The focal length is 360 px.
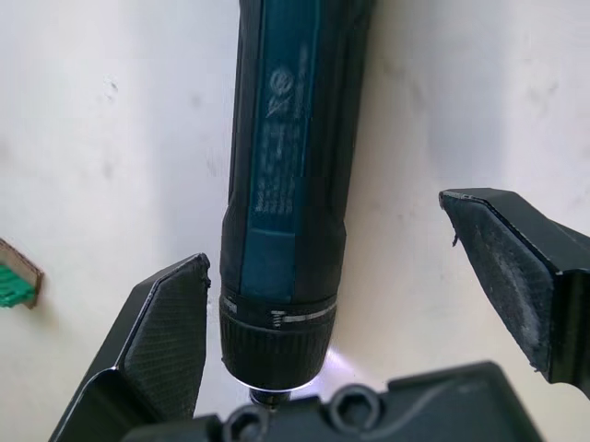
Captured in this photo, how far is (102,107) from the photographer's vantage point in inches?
4.94

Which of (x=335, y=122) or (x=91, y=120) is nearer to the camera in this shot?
(x=335, y=122)

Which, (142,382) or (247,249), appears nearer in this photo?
(142,382)

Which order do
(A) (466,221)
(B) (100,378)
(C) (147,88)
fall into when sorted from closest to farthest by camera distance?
(B) (100,378) < (A) (466,221) < (C) (147,88)

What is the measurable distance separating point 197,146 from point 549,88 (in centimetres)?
10.6

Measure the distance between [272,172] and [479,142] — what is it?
0.203 ft

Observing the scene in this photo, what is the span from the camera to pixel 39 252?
0.145m

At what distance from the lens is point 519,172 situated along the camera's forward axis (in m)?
0.104

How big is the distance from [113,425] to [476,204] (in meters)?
0.085

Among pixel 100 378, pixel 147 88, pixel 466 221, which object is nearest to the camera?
pixel 100 378

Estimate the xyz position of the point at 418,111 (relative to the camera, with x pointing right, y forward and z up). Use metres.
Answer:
(0.037, 0.106, 0.031)

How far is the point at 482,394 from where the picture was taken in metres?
0.047

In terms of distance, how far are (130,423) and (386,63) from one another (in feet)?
0.352

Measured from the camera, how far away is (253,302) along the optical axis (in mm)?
98

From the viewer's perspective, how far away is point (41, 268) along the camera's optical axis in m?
0.147

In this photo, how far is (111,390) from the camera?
0.203 feet

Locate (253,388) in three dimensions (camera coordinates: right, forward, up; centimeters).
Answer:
(-1.3, 10.9, -5.2)

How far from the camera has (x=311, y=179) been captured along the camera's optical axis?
0.092 meters

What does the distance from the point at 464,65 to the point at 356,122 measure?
0.118ft

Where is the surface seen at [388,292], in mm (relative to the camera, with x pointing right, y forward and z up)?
(30, 116, -24)

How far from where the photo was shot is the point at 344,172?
0.098 m

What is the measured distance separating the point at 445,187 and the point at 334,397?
0.074m
